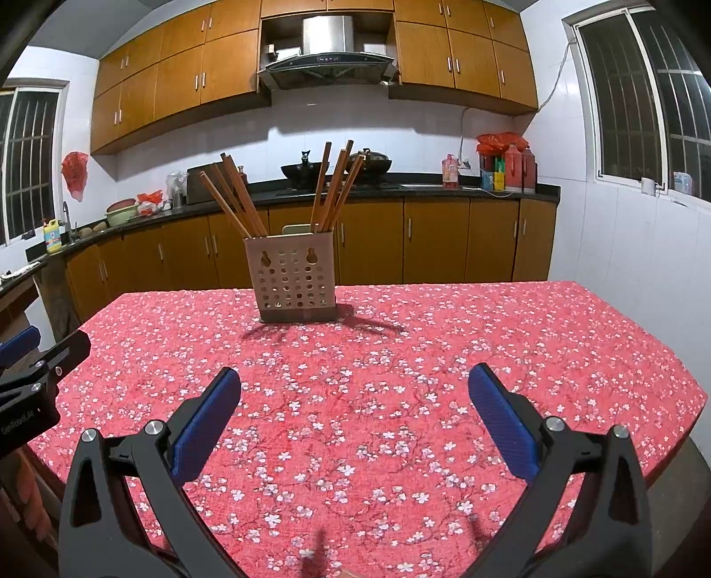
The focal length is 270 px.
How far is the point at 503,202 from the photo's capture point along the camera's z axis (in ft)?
4.86

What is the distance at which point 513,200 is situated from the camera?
1.48 metres

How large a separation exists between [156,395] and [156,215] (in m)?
1.84

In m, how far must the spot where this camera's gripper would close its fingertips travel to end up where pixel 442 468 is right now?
0.15

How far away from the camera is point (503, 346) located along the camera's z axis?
34.2cm

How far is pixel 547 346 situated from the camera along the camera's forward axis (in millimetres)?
327

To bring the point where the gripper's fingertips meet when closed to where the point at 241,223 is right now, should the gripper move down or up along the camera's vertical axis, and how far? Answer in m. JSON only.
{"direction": "up", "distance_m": 0.130}

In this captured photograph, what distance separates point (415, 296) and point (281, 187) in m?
1.73

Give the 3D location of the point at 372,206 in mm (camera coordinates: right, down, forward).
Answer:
(96, -452, 1463)

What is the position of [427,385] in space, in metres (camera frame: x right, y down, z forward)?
(0.081, 0.109, 0.288)

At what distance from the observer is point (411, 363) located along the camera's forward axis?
327mm

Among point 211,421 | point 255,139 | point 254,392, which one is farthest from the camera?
point 255,139

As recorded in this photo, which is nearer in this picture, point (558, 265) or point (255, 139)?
point (558, 265)

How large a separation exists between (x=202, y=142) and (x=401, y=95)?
5.156ft

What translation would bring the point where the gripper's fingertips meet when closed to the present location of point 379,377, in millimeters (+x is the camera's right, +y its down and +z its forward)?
(27, 66, 176)

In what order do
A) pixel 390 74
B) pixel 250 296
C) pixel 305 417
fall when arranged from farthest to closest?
pixel 390 74 → pixel 250 296 → pixel 305 417

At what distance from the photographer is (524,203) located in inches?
58.51

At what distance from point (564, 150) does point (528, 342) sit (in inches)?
72.01

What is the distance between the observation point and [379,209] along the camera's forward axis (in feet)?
4.83

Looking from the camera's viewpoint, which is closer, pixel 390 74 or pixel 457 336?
pixel 457 336

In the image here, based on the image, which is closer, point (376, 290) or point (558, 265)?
point (376, 290)

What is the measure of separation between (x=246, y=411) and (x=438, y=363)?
0.759 feet

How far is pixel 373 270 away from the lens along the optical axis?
1609 mm

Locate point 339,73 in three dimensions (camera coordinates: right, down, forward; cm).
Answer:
(-10.2, -142.5, 140.6)

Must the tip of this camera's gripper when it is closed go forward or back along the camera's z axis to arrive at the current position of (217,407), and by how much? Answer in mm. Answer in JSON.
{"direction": "back", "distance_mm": 44}

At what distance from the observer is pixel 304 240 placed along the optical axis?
377 mm

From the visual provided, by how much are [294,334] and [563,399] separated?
1.232ft
